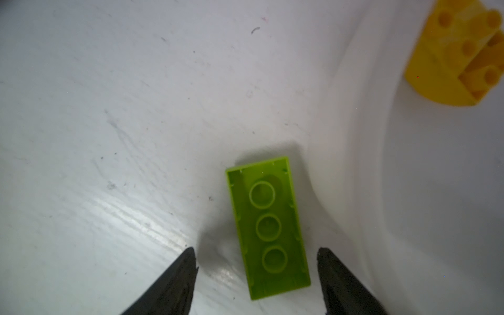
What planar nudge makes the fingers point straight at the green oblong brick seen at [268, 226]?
Right by 0.8 centimetres / up by 1.7 centimetres
